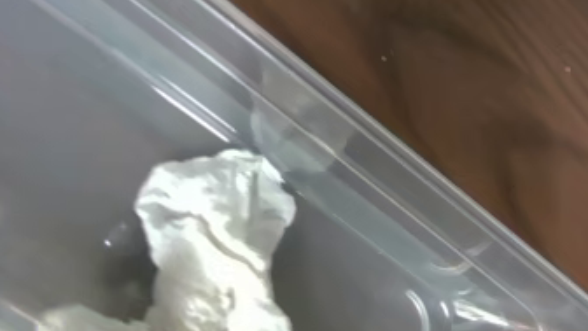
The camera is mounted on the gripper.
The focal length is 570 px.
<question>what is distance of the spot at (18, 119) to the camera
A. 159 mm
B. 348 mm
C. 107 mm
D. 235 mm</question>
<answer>D</answer>
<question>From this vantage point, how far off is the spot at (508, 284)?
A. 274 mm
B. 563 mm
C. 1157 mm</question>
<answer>A</answer>
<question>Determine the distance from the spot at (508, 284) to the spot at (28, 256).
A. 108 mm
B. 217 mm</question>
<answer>B</answer>
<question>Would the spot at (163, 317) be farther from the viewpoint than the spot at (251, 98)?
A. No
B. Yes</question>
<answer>A</answer>
